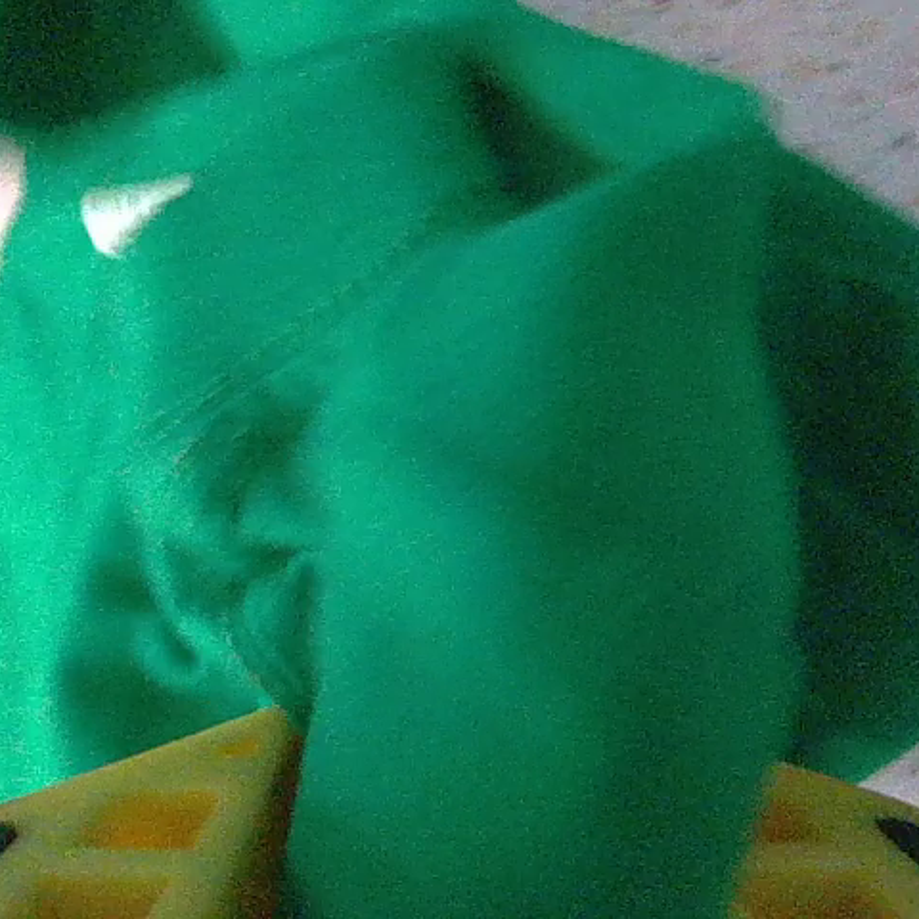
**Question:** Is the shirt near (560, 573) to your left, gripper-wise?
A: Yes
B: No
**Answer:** B

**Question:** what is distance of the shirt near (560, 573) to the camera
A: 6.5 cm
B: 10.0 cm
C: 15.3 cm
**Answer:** A

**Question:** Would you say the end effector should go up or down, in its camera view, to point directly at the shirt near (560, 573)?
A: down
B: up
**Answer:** B

